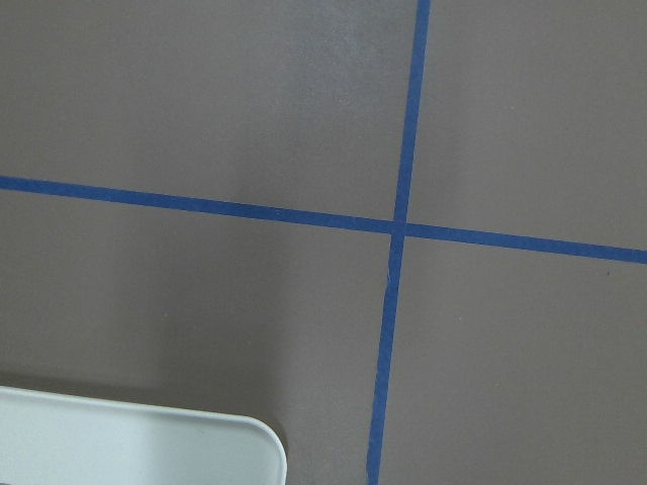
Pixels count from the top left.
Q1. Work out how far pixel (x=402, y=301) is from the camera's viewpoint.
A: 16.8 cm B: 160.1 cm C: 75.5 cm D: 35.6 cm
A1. D

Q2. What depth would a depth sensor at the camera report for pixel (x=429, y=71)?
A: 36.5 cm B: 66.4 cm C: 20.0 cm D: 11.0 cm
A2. A

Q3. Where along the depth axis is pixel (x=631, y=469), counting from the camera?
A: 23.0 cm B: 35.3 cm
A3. B

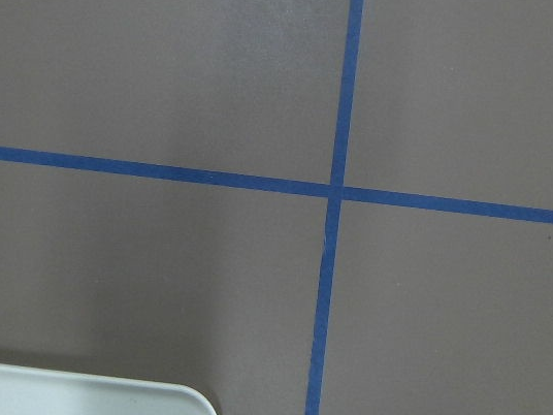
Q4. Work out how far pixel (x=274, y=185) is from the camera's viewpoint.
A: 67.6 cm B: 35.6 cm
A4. B

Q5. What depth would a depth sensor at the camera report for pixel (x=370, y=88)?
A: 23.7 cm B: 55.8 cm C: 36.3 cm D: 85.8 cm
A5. C

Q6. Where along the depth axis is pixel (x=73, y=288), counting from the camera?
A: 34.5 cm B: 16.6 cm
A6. A

